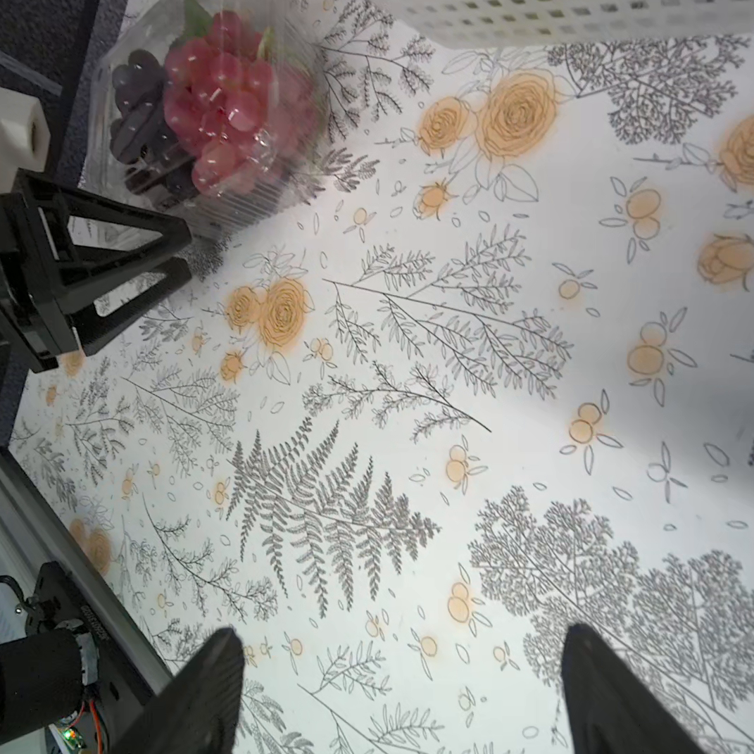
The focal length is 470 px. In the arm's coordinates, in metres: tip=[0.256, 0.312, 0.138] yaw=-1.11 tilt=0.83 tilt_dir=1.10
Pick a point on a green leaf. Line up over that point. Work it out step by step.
Green leaf: at (195, 14)
Spot straight below the gripper: (561, 558)
Gap right in the image ~ -0.181 m
Gap up in the image ~ 0.284 m
Image right, in the arm's axes = (cos(yaw), sin(yaw)) = (cos(-1.11), sin(-1.11)) = (0.445, -0.896)
Image up, in the arm's axes = (-sin(yaw), cos(yaw)) = (0.896, 0.445)
Move = gap right * image right + gap up * image up = -0.181 * (0.445, -0.896) + 0.284 * (0.896, 0.445) = (0.174, 0.289) m
Goal = tip + move = (0.256, 0.312) + (0.174, 0.289) = (0.430, 0.601) m
Length of the move = sqrt(0.174**2 + 0.289**2) = 0.337 m
Lined up already (within 0.02 m)? 0.337 >= 0.02, so no
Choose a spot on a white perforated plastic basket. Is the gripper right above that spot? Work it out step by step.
White perforated plastic basket: at (481, 2)
Spot straight below the gripper: (561, 558)
Gap right in the image ~ -0.009 m
Gap up in the image ~ 0.212 m
Image right, in the arm's axes = (cos(yaw), sin(yaw)) = (cos(-1.11), sin(-1.11)) = (0.445, -0.896)
Image up, in the arm's axes = (-sin(yaw), cos(yaw)) = (0.896, 0.445)
Move = gap right * image right + gap up * image up = -0.009 * (0.445, -0.896) + 0.212 * (0.896, 0.445) = (0.186, 0.102) m
Goal = tip + move = (0.256, 0.312) + (0.186, 0.102) = (0.442, 0.414) m
Length of the move = sqrt(0.186**2 + 0.102**2) = 0.212 m
Lined up (within 0.02 m)? 0.212 >= 0.02, so no
